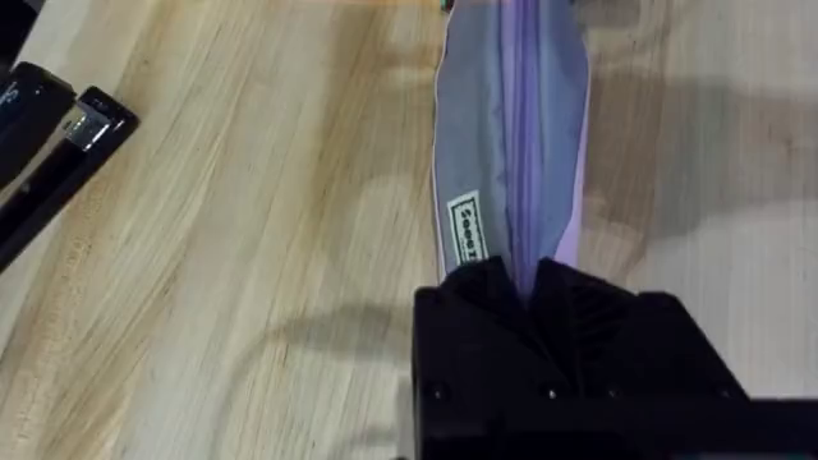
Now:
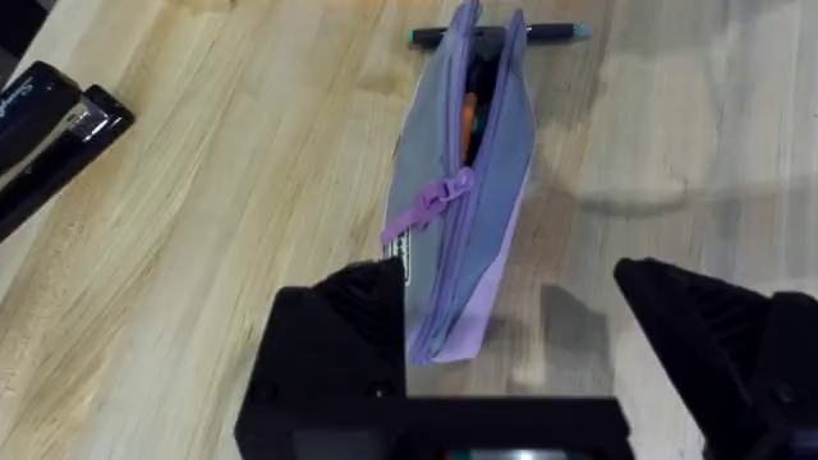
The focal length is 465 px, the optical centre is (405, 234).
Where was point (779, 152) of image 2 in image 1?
out of view
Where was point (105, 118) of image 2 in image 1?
[106, 122]
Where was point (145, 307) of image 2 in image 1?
[165, 333]
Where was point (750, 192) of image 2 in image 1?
out of view
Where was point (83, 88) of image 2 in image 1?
[79, 91]
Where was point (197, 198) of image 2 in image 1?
[214, 205]
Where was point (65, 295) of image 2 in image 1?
[77, 326]
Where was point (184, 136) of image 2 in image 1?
[195, 136]
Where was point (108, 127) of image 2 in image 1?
[109, 132]
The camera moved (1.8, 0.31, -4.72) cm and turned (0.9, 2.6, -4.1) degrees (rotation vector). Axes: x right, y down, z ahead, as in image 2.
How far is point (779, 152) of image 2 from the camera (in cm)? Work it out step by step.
Same point in image 1: out of view, so can't triangulate
Depth ~ 34.5 cm
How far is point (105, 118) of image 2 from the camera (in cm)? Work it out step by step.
Same point in image 1: (106, 122)
Lens distortion: small
Without the rotation = (106, 122) rotated by (-0.9, -2.6, 4.1) degrees = (85, 104)
Disparity in x = 85 - 105 = -20 px
Pixels from centre = 85 - 405 = -320 px
Depth = (focal length * move right - pixels from centre * move ahead) / disparity = (465 * 1.8 - (-320) * (-4.72)) / (-20) = (837 - 1510.4) / (-20) = -673.4 / (-20) = 33.7 cm
